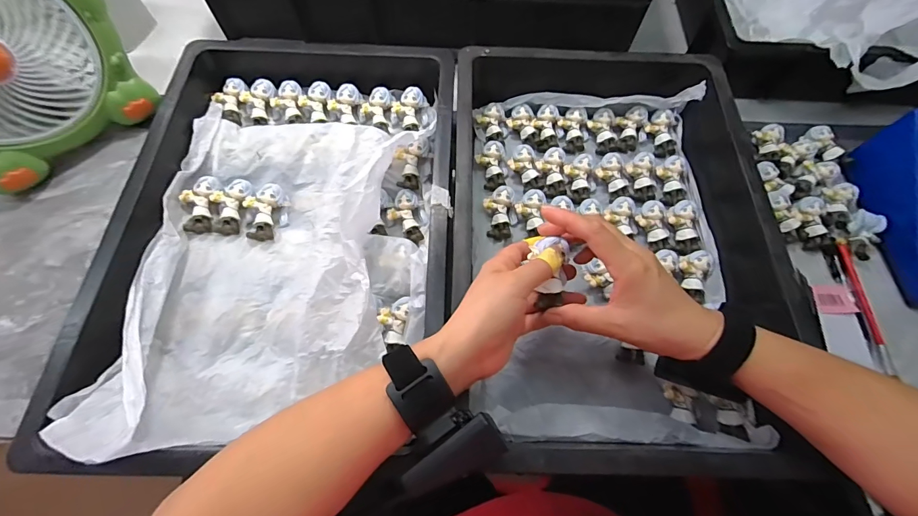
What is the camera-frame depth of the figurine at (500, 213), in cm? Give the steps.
Edge pixels: (499, 185), (496, 240)
Physical size parallel to the image plane: about 6.3 cm
Size in the image = sqrt((499 - 496)^2 + (240 - 185)^2) = 55 px
Focal length: about 400 px
Depth = focal length * physical size / size in the image = 400 * 6.3 / 55 = 45.8 cm
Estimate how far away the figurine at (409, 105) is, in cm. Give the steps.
Edge pixels: (409, 86), (409, 130)
Physical size parallel to the image plane: about 5.5 cm
Size in the image = 130 - 86 = 44 px
Depth = focal length * physical size / size in the image = 400 * 5.5 / 44 = 50.0 cm
